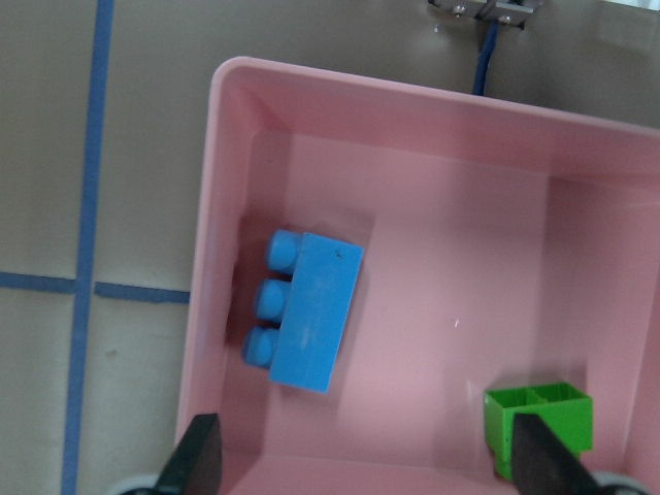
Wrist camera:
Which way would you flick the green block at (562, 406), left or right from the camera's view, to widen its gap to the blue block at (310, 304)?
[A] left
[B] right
B

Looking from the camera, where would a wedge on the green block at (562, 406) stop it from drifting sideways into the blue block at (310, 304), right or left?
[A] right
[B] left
B

